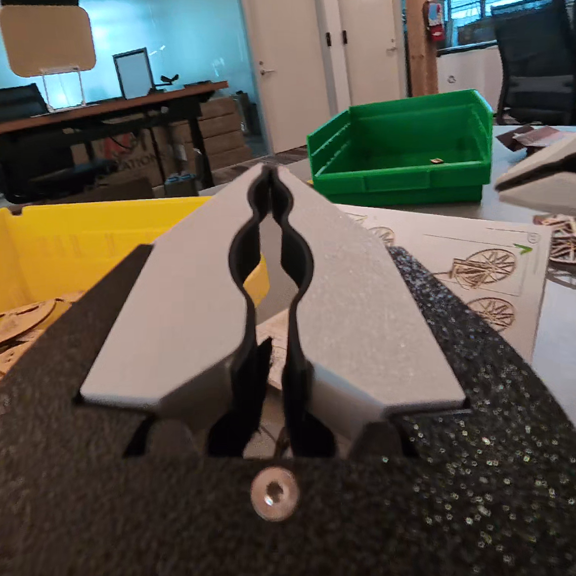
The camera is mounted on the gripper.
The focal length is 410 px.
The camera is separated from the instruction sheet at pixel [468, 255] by 26.4 centimeters.
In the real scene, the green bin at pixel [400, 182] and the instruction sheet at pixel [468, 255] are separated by 23.4 centimeters, point to point.
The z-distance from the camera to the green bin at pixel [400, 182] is 47.2 centimeters.
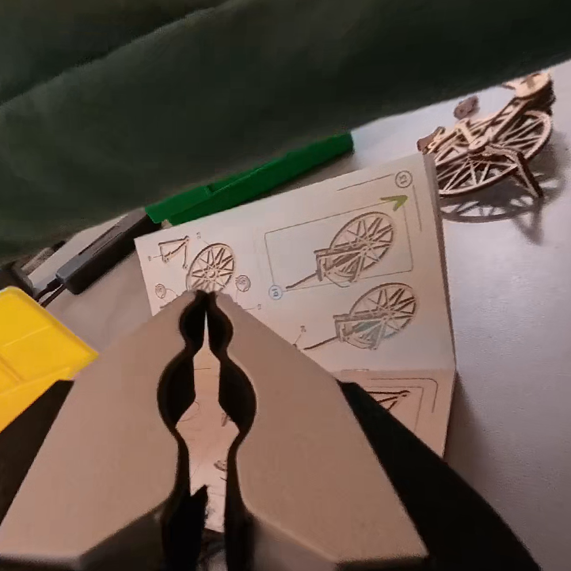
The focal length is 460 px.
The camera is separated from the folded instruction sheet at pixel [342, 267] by 21.9 centimeters.
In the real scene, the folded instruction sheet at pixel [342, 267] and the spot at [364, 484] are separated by 15.1 centimeters, point to point.
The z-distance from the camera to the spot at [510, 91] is 39.5 centimeters.
